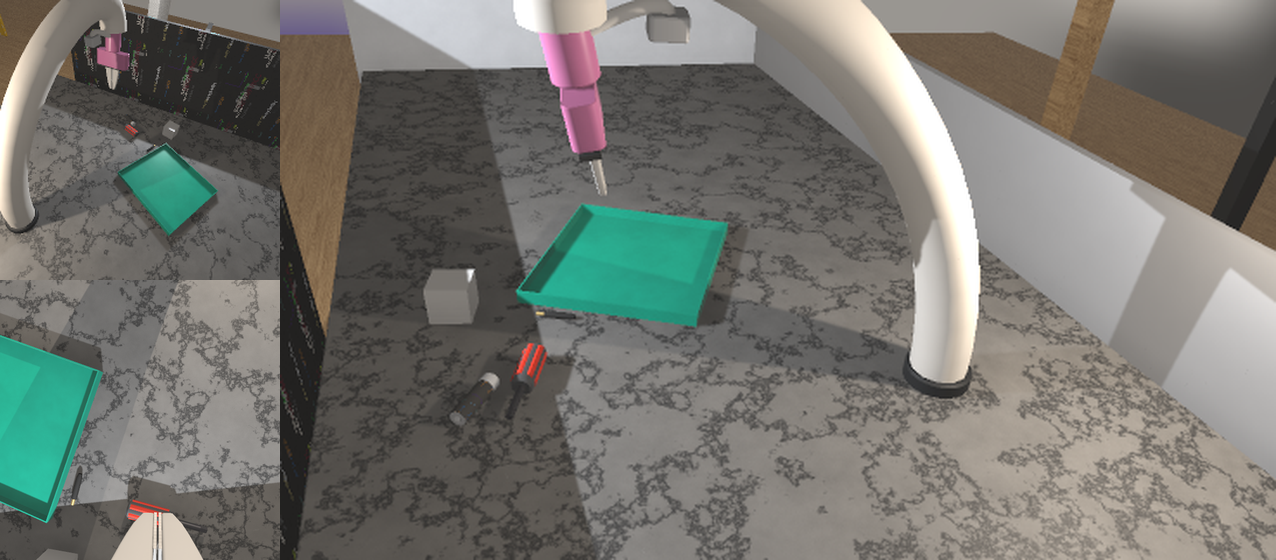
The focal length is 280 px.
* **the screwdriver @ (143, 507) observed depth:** 41.1 cm.
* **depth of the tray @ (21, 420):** 46.4 cm.
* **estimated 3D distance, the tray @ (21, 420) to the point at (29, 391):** 5.1 cm.
